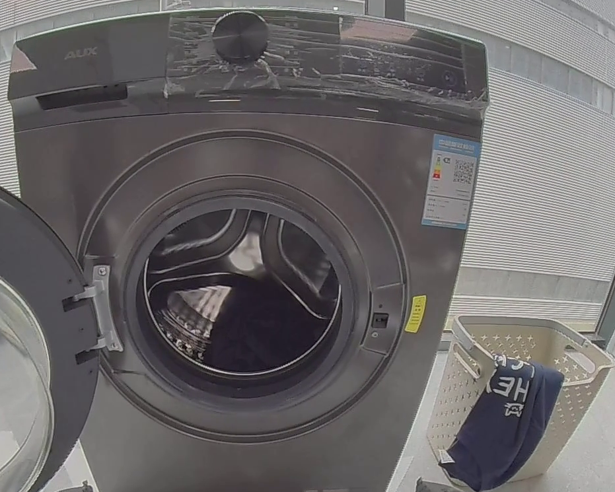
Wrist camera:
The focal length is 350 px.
> i need the depth for the spot at pixel (283,156)
(A) 73.8 centimetres
(B) 39.6 centimetres
B
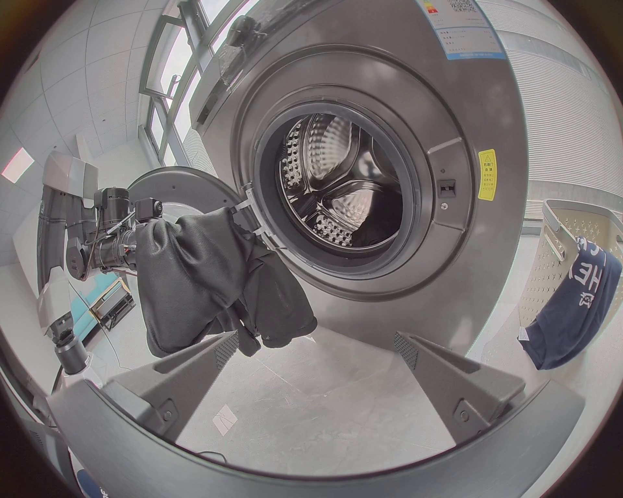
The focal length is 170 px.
> i need the depth for the spot at pixel (310,248)
(A) 68.5 centimetres
(B) 24.3 centimetres
(C) 40.8 centimetres
C
